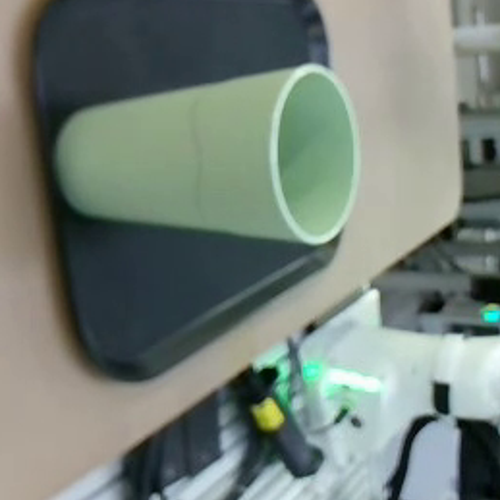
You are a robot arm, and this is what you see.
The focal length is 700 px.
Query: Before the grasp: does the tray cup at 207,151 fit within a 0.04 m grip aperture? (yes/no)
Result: No.
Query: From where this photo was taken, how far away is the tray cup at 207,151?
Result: 32.0 cm or so.
